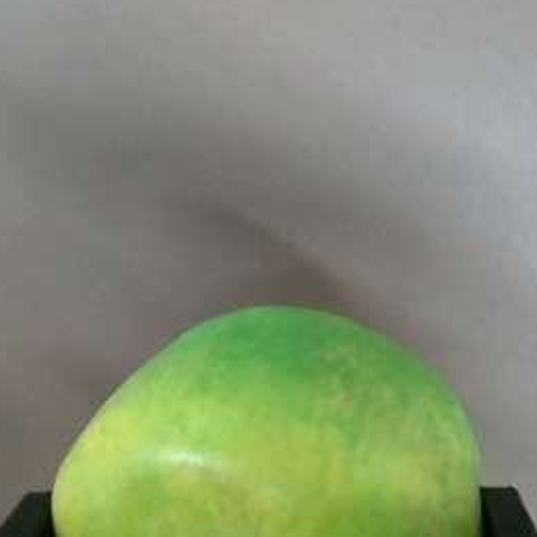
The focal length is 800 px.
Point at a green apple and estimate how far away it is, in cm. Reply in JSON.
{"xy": [267, 502], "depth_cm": 12.2}
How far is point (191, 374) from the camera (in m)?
0.14
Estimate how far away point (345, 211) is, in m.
0.27
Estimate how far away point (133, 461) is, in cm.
12.8
